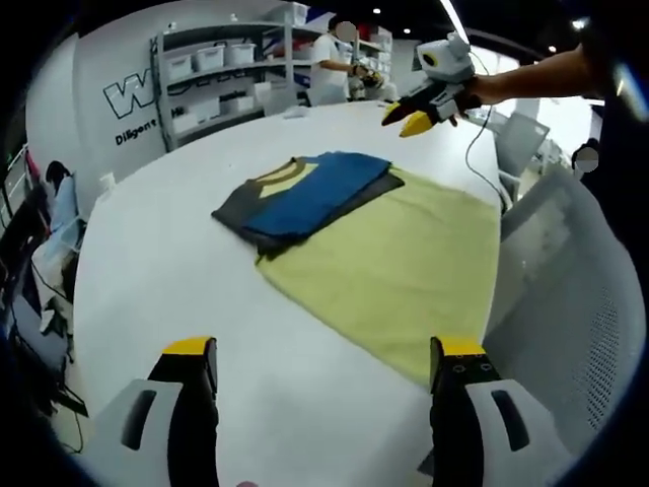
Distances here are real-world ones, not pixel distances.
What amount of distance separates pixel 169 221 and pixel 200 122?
7.093 feet

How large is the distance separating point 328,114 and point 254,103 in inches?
62.03

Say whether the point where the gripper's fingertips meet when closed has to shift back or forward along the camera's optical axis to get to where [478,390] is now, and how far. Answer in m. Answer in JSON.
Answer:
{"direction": "back", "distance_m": 0.073}

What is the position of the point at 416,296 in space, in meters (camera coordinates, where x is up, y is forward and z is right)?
(-0.056, 0.207, 0.091)

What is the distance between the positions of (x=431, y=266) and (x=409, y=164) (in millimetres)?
320

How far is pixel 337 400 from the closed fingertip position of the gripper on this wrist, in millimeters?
74

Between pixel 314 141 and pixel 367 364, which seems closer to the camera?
pixel 367 364

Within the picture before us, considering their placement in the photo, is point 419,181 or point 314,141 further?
point 314,141

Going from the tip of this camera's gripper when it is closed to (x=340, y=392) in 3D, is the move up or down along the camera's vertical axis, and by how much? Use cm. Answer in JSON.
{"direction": "down", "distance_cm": 6.8}

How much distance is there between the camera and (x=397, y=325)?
0.184m

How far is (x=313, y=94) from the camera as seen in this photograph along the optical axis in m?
1.360

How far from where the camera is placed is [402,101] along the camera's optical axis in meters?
0.282

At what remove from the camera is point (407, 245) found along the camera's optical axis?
263mm

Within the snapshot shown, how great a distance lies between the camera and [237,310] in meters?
0.196

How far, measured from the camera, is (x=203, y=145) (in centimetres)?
71.0

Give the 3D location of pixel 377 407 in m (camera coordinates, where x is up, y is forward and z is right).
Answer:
(-0.129, 0.130, 0.038)

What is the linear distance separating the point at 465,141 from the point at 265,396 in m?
1.058

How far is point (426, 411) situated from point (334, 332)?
0.366ft

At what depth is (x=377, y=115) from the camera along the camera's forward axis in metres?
1.021

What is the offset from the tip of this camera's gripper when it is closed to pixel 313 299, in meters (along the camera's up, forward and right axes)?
(-0.006, 0.083, -0.012)

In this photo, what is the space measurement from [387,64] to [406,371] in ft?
17.421

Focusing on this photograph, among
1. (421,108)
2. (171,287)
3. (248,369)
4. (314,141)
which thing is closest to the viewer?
(248,369)

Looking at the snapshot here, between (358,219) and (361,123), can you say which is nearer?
(358,219)

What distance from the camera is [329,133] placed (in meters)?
0.673

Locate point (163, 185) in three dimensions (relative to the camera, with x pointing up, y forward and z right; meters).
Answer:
(0.158, 0.448, -0.453)

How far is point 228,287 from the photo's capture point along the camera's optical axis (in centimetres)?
21.7

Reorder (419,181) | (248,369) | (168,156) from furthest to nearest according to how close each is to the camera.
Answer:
(168,156) > (419,181) > (248,369)
